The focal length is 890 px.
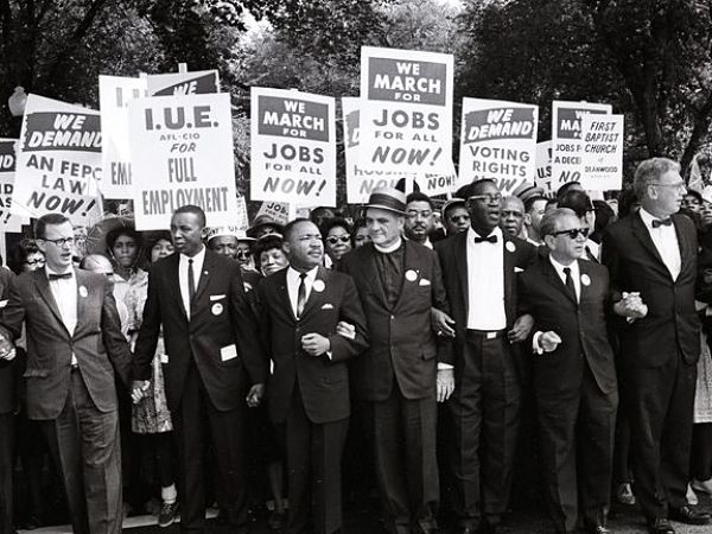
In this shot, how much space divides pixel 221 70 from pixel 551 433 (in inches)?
650

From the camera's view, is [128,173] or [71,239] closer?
[71,239]

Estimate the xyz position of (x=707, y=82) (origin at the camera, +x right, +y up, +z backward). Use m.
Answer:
(10.00, 5.24, -25.28)

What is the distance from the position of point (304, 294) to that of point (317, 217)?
12.3ft

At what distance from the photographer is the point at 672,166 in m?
5.99

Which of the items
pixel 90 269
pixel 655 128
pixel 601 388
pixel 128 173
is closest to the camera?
pixel 601 388

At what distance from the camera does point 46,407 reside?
225 inches

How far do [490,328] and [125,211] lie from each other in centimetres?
613

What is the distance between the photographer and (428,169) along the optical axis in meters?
7.86

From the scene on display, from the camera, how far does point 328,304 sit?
19.1 feet

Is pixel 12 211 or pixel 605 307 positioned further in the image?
pixel 12 211

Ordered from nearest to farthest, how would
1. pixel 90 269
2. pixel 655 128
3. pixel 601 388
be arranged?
pixel 601 388, pixel 90 269, pixel 655 128

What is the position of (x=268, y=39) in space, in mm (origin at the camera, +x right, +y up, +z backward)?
(-4211, 10972, -43129)

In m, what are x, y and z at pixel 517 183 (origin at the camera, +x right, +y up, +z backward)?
(1.64, 0.85, -9.02)

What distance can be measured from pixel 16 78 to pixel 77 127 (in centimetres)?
915

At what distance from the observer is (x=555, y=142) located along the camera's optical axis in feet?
35.9

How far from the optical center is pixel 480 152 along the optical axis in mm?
8975

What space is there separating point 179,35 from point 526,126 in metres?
12.2

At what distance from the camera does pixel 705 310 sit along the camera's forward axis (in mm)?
6542

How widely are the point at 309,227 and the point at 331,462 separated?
155 centimetres

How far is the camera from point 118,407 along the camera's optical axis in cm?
646

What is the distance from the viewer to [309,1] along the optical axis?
2129 centimetres

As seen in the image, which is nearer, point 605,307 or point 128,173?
point 605,307
